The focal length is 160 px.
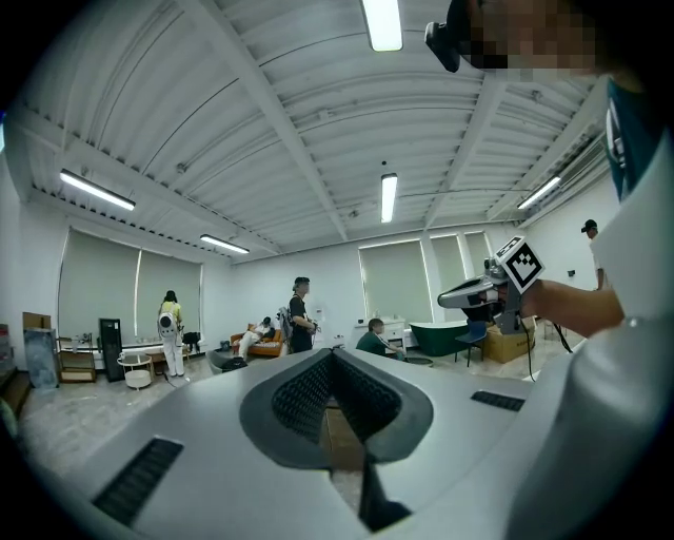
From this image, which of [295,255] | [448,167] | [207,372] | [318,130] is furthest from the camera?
[295,255]

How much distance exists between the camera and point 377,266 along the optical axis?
156.44 inches

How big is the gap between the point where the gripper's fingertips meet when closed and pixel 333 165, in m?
2.220

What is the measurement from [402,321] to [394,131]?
10.473 ft

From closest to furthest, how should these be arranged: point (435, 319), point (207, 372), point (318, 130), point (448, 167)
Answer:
point (318, 130), point (448, 167), point (207, 372), point (435, 319)

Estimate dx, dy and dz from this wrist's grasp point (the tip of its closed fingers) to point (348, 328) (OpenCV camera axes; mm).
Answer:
(307, 1426, 3647)

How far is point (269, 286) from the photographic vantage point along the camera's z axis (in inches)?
176.89

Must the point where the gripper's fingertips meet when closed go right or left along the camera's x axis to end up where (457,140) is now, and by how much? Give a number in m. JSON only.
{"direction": "right", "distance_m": 1.503}

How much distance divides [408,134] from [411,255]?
2952 mm

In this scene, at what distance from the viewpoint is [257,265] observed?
186.10 inches

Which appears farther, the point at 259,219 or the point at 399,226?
the point at 399,226

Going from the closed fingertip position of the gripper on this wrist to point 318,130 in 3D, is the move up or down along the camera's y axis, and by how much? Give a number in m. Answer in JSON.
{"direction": "up", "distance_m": 1.466}

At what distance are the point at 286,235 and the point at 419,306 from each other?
3.747 metres

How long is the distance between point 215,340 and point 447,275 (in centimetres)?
673.7

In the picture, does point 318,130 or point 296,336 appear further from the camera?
point 296,336

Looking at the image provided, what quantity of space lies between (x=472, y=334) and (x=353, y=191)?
3.268m

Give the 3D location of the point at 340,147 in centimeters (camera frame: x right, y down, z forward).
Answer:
(6.3, -139.1, 156.8)

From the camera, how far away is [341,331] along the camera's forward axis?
376.8 centimetres

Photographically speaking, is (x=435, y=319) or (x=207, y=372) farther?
(x=435, y=319)

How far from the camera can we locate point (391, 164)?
6.059 ft

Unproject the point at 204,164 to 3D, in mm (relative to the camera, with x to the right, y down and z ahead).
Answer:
(-1577, -1265, 1394)

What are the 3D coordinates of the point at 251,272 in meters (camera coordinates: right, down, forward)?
(-2.680, 0.138, 4.738)

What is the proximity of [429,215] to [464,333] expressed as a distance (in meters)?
2.593

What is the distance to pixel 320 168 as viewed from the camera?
6.167ft

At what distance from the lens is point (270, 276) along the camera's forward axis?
453.9cm

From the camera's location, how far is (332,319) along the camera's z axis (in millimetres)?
3885

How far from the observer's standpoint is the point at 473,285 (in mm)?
267
